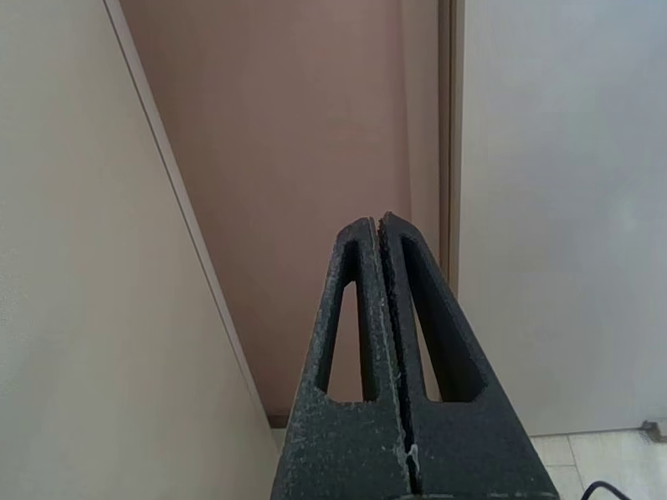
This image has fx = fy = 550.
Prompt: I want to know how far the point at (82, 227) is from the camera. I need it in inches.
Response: Approximately 15.3in

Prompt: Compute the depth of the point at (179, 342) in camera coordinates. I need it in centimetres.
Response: Approximately 52.2cm

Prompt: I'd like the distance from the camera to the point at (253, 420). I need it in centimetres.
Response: Approximately 70.7cm

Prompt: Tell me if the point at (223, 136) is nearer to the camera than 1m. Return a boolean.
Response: True

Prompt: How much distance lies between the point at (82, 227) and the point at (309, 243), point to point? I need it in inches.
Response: Approximately 14.4in

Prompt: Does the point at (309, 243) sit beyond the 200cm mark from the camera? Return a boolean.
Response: False

